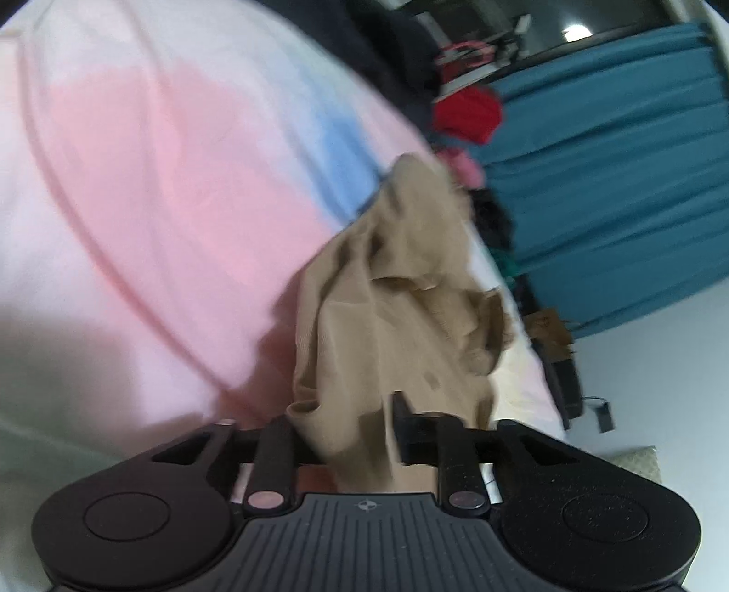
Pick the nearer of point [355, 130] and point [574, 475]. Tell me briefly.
Should be point [574, 475].

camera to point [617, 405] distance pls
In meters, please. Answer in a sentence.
That's 1.497 m.

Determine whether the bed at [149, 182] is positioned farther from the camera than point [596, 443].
No

